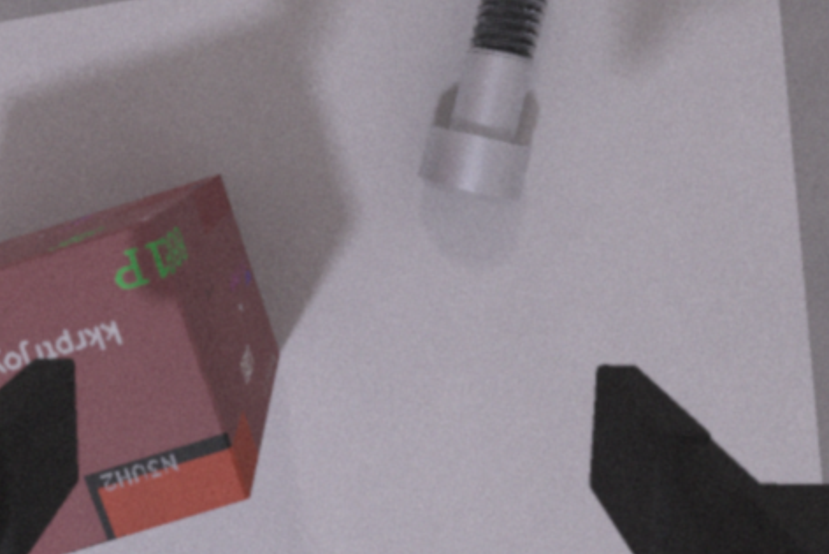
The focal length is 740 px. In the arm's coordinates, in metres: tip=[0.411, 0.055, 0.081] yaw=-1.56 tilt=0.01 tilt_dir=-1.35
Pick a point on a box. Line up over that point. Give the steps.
Box: pixel (92, 301)
Going straight down, the gripper lands at: (334, 254)
Offset right in the picture ≈ -0.049 m
Offset up in the picture ≈ 0.009 m (measured in the arm's xy plane; from this camera angle, the point appears below the landing spot)
Picture right, in the arm's axes = (cos(yaw), sin(yaw)) = (cos(-1.56), sin(-1.56)) = (0.011, -1.000)
Picture up, in the arm's axes = (-sin(yaw), cos(yaw)) = (1.000, 0.011)
Move = offset right * picture right + offset up * picture up = -0.049 * (0.011, -1.000) + 0.009 * (1.000, 0.011) = (0.008, 0.049) m
Target = tip + move = (0.411, 0.055) + (0.008, 0.049) = (0.419, 0.104) m
Length of the move = sqrt(0.008^2 + 0.049^2) = 0.050 m
Lined up before moving (within 0.02 m)? 0.050 >= 0.02, so no
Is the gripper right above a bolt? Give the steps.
Bolt: pixel (494, 78)
Going straight down, the gripper lands at: (334, 254)
Offset right in the picture ≈ 0.045 m
Offset up in the picture ≈ 0.057 m
Picture right, in the arm's axes = (cos(yaw), sin(yaw)) = (cos(-1.56), sin(-1.56)) = (0.011, -1.000)
Picture up, in the arm's axes = (-sin(yaw), cos(yaw)) = (1.000, 0.011)
Move = offset right * picture right + offset up * picture up = 0.045 * (0.011, -1.000) + 0.057 * (1.000, 0.011) = (0.057, -0.044) m
Target = tip + move = (0.411, 0.055) + (0.057, -0.044) = (0.468, 0.011) m
Length of the move = sqrt(0.057^2 + (-0.044)^2) = 0.072 m
Lined up (within 0.02 m)? 0.072 >= 0.02, so no
